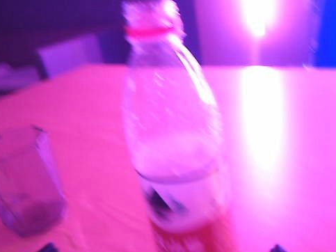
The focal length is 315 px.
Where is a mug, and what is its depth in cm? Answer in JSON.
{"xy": [21, 189], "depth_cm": 33.6}
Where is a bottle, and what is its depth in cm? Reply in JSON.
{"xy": [178, 176], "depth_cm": 20.0}
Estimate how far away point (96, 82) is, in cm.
91.4
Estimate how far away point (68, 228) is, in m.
0.368
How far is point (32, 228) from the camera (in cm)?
35.7
